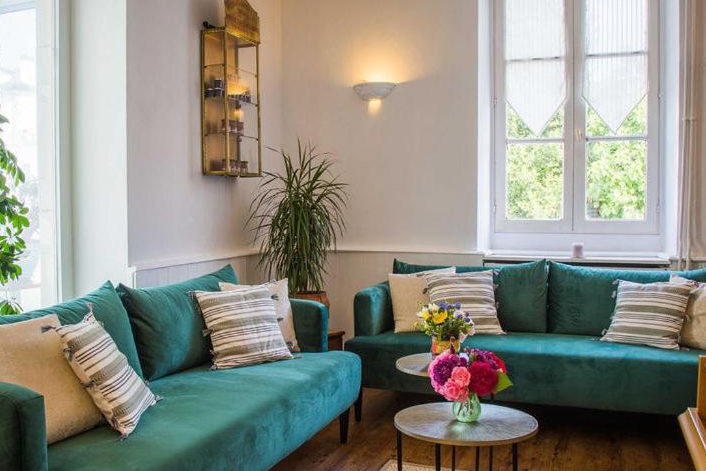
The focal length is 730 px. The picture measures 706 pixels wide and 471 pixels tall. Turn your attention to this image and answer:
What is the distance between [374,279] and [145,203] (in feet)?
6.60

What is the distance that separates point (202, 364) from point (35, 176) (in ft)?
4.11

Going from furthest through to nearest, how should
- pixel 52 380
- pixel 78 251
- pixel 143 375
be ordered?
1. pixel 78 251
2. pixel 143 375
3. pixel 52 380

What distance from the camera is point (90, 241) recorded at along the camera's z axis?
3746mm

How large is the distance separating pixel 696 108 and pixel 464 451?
8.60ft

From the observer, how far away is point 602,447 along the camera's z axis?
3768mm

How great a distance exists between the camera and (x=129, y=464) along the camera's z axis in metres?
2.06

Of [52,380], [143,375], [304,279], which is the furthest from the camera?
[304,279]

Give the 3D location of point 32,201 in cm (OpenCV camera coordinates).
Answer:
(-158, -17, 352)

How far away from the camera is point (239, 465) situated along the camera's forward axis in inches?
98.5

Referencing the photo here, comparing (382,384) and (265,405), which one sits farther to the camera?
(382,384)

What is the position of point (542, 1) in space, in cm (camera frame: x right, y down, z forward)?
(135, -167, 524)

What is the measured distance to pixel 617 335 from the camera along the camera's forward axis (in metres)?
4.04

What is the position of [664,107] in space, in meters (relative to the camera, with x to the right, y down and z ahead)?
(2.09, -0.86, 4.99)

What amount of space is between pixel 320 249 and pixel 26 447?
2.96m

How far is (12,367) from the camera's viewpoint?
88.5 inches

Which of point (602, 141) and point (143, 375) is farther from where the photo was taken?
point (602, 141)

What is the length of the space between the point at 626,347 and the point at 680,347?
28 centimetres

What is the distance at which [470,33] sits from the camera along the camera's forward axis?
504 cm

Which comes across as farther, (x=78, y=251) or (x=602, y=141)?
(x=602, y=141)

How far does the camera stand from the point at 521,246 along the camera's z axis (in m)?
5.29

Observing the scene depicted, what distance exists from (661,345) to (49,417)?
9.93 ft

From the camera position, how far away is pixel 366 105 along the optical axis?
5297 millimetres
